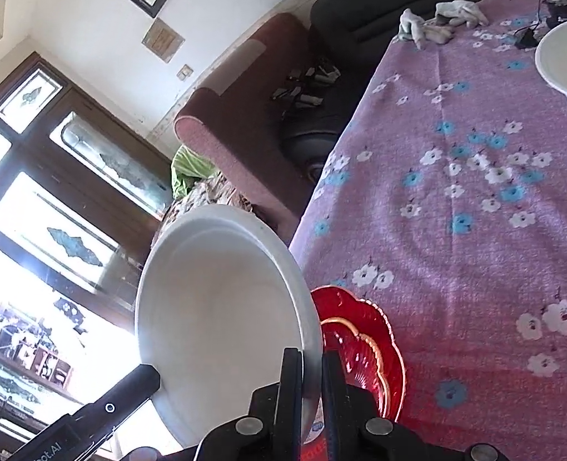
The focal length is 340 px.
> Point to the purple flowered cloth, then give the depth in centimeters.
(533,247), 20 cm
> Could you work out the distance between pixel (389,103) and pixel (199,92)? Roughly is fine.
105 cm
> For this image, determine the depth of pixel (254,164). Roughly is fine.
143 cm
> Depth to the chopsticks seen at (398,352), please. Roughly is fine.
not in view
